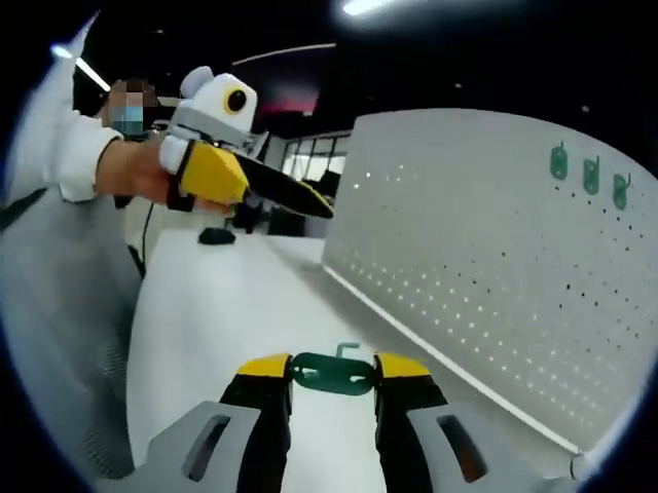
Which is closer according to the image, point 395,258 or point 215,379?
point 215,379

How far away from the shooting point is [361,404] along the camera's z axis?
7.13 inches

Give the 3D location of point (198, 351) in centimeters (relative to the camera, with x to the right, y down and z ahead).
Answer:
(-14.3, 10.5, 18.4)

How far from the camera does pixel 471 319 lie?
0.241 metres

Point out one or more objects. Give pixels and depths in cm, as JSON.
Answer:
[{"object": "pegboard", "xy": [483, 277], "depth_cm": 23.2}, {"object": "tabletop", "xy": [221, 329], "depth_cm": 23.2}]

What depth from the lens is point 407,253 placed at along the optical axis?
33.5cm

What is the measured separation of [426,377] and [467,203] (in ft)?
0.851

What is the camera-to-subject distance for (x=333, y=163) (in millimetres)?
4779

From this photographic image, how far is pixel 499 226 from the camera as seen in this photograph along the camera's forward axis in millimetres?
215

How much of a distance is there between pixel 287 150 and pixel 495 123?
5.560 metres

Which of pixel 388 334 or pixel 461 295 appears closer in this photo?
pixel 461 295

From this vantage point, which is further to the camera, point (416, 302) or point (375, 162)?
point (375, 162)

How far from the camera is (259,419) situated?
5.0 cm

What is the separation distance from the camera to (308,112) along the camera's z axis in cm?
61.9

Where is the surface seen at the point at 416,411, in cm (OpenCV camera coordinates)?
(2.7, 5.0, 5.2)

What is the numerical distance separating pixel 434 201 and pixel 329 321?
240mm

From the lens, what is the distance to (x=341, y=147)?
460.1cm

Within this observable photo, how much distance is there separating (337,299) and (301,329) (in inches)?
4.80
